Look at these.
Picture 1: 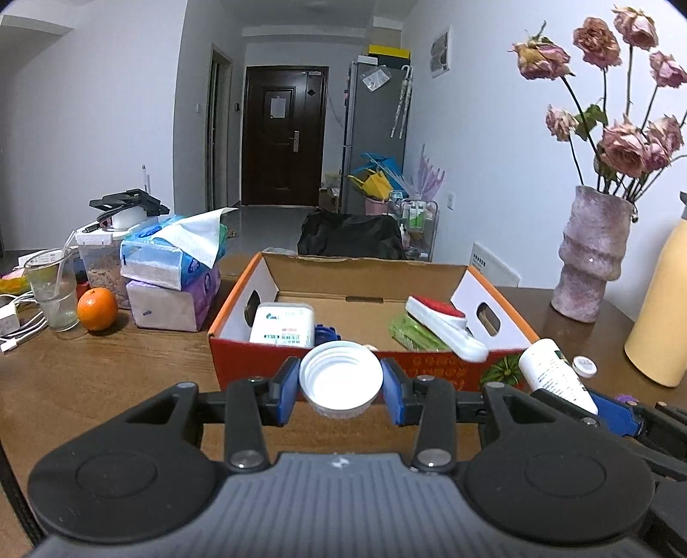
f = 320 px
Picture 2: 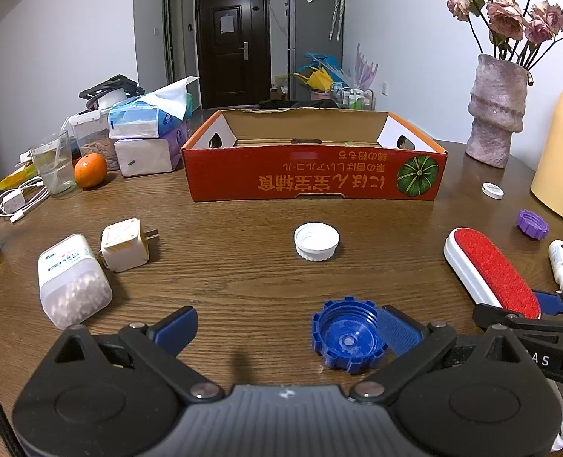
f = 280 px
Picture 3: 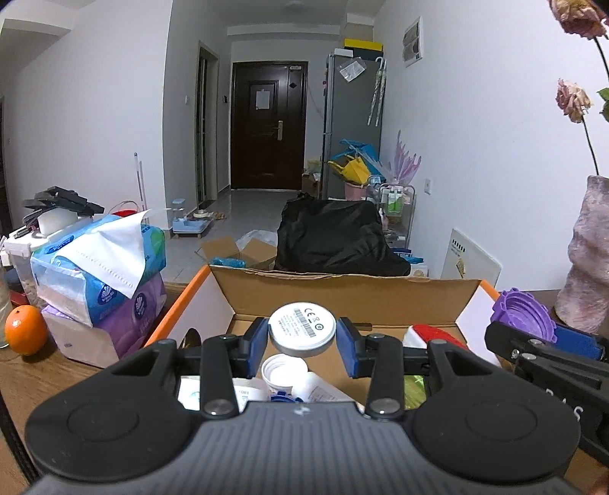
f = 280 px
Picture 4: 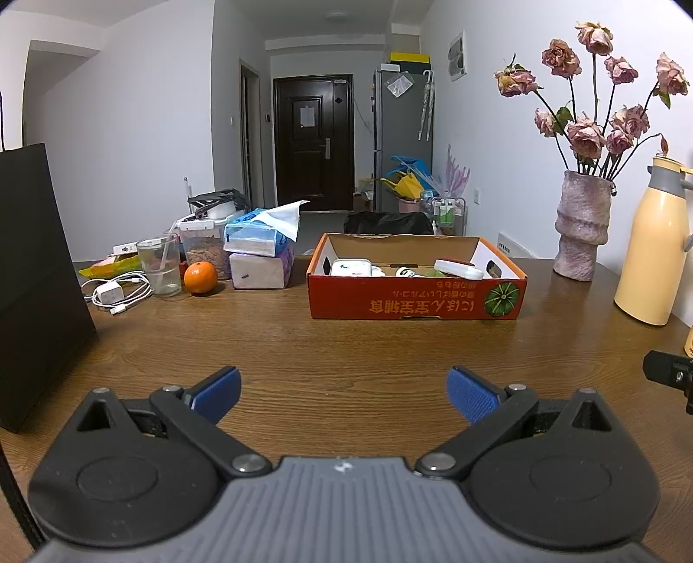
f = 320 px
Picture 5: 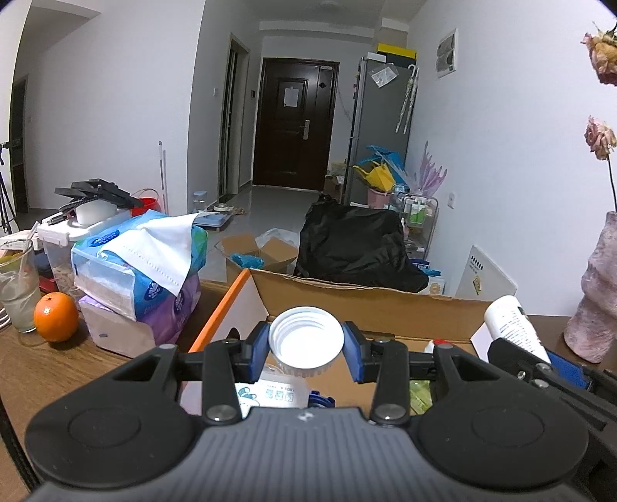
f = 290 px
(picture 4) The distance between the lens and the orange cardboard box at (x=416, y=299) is 45 cm.
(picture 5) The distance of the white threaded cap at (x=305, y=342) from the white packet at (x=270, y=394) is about 7 cm.
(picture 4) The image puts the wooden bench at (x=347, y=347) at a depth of 41 cm.
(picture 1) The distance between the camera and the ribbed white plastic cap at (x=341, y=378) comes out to 14 cm.
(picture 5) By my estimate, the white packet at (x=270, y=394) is 18 cm from the camera.
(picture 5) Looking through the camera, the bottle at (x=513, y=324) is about 14 cm away.
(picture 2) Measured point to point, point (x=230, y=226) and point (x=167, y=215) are 9 cm apart.
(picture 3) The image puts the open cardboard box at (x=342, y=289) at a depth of 31 cm.
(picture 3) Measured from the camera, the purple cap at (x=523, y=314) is 15 cm away.
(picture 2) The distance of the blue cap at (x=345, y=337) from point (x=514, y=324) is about 12 cm.
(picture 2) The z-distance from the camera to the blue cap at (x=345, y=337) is 18 cm.
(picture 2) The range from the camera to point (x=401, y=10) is 117 cm.
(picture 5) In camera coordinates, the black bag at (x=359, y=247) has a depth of 135 cm.
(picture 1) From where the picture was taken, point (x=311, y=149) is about 427 cm away.
